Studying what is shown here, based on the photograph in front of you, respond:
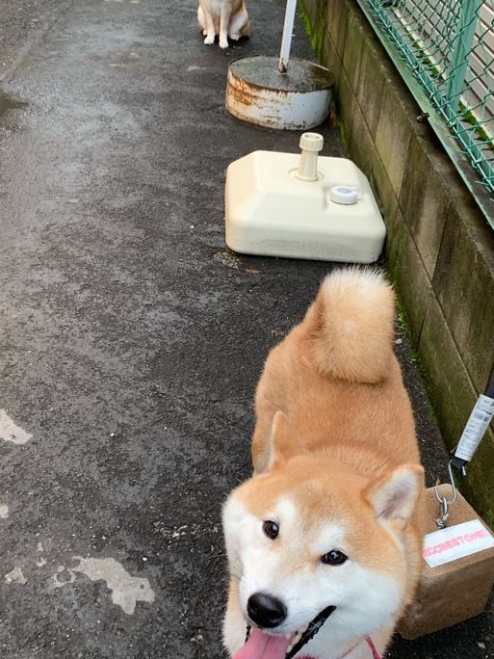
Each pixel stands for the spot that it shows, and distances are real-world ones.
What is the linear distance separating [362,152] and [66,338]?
8.24 feet

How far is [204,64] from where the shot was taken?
262 inches

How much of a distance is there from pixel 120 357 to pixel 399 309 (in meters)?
1.47

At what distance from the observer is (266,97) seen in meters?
5.30

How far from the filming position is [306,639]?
1584 mm

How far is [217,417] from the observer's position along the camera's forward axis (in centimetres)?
298

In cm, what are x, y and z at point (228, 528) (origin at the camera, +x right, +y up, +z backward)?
(-4, -49, -172)

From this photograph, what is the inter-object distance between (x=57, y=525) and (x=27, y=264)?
5.92ft

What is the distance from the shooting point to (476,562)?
6.84 feet

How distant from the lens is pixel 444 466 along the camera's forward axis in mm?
2804

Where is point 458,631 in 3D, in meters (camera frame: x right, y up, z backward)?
(0.69, -0.98, -2.24)

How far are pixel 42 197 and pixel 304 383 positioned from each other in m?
2.82

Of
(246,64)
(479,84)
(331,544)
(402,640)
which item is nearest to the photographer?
(331,544)

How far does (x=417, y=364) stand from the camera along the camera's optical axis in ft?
11.0

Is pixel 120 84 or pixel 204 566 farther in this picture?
pixel 120 84

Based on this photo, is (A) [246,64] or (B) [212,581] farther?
(A) [246,64]

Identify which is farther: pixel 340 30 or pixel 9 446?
pixel 340 30

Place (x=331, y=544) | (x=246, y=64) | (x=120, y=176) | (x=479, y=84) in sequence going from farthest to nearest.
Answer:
1. (x=246, y=64)
2. (x=120, y=176)
3. (x=479, y=84)
4. (x=331, y=544)

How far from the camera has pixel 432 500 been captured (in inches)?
90.3

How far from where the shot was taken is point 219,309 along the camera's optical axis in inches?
144

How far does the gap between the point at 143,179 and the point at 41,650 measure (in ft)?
10.8

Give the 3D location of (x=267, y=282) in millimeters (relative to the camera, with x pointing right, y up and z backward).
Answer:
(113, 257, -3907)

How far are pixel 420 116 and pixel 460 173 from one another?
78 cm
